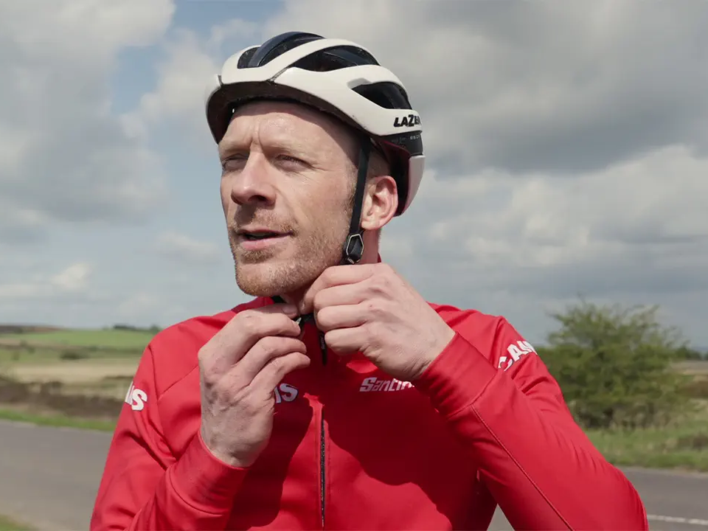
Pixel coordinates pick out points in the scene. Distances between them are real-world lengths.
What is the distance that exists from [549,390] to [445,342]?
541 millimetres

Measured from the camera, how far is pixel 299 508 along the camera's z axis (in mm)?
2256

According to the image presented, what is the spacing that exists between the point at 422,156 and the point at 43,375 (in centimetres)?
4083

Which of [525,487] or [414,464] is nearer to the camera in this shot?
[525,487]

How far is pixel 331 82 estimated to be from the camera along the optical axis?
2291mm

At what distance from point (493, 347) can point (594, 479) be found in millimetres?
590

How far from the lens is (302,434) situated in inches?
90.5

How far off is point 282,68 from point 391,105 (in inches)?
17.1

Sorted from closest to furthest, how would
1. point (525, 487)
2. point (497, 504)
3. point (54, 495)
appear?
point (525, 487)
point (497, 504)
point (54, 495)

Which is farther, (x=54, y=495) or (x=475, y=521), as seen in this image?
(x=54, y=495)

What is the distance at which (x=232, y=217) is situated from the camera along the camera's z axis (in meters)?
2.22

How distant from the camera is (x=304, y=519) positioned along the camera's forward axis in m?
2.25

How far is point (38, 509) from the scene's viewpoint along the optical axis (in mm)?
10481

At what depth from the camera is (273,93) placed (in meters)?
2.29

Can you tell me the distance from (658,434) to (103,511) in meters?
16.6

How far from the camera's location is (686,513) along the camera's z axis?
32.2 ft

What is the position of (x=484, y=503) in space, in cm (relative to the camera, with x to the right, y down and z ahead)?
(41, 76, 239)

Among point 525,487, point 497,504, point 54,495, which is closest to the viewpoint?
point 525,487

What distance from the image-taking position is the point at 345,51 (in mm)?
2492

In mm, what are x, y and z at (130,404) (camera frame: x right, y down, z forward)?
(-717, 445, 2405)

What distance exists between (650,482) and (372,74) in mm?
11195

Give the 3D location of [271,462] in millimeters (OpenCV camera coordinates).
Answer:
(-250, 597, 2282)

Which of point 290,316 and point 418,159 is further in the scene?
point 418,159
